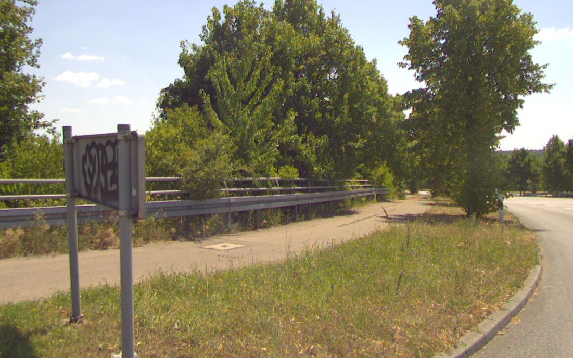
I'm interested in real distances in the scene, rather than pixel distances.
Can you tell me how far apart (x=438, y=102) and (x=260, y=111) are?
7.05 metres

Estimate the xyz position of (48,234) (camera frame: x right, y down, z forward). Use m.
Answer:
(-3.75, 0.86, 7.77)

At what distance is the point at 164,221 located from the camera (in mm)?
9726

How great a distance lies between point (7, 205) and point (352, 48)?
14.2 m

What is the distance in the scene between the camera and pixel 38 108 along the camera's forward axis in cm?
1075

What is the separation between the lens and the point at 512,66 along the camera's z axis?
17146 mm

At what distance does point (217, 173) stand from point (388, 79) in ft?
73.9

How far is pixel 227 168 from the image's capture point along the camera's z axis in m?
12.3

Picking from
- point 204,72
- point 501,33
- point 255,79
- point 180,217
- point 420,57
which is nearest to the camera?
point 180,217

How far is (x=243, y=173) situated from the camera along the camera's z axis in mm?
13029

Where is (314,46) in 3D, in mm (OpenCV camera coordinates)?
(950, -4569, 18591)

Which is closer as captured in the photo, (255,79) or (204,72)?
(255,79)

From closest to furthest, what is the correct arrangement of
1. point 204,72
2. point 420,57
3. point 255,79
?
1. point 255,79
2. point 204,72
3. point 420,57

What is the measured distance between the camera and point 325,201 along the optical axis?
18262 millimetres

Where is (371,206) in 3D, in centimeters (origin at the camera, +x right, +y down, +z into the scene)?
(341, 106, 2198)

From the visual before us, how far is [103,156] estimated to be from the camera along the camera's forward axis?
11.9 m

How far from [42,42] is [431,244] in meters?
8.89

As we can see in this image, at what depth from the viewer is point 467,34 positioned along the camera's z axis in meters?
17.0

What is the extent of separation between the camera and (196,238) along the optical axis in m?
9.53

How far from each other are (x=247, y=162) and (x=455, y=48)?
8413 millimetres

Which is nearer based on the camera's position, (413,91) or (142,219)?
(142,219)

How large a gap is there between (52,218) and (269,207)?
22.4 feet

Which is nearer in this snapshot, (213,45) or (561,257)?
(561,257)
